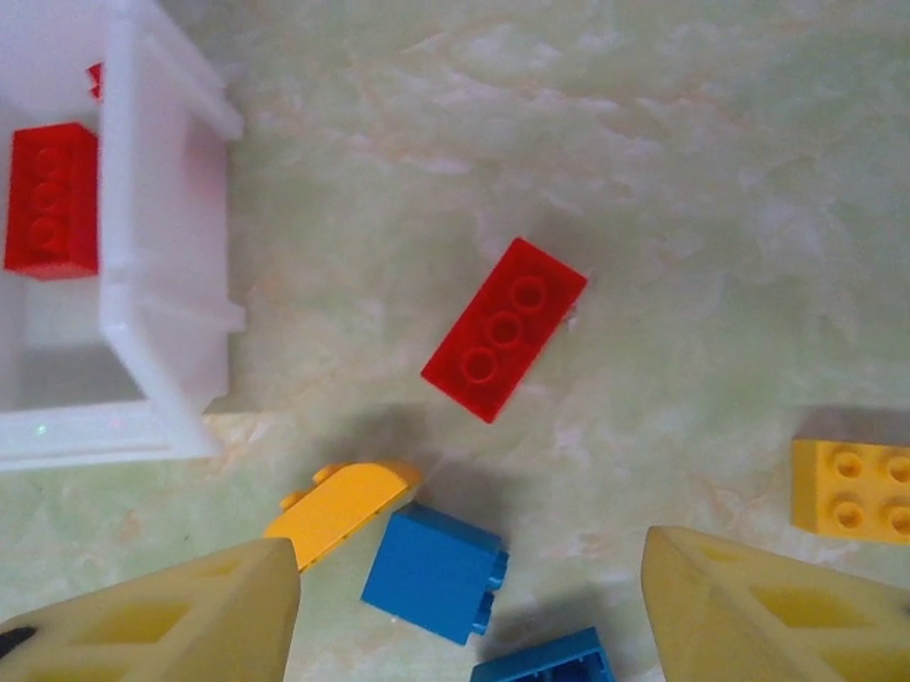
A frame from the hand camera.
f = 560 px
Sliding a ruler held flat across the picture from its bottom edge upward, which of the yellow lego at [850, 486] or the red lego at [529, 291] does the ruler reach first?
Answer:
the yellow lego
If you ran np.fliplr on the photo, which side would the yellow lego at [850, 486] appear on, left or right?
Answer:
left
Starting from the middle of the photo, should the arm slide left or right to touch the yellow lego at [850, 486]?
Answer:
right
